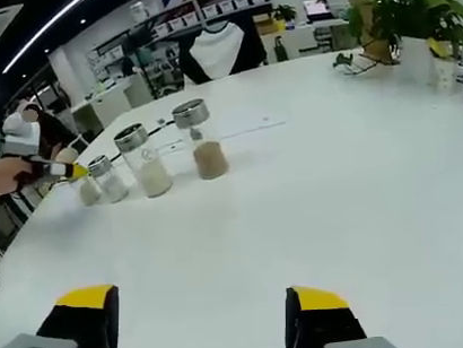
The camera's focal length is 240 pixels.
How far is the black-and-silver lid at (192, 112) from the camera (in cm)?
35.7
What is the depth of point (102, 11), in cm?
396.3
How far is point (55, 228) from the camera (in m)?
0.465
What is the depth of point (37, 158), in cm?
34.6
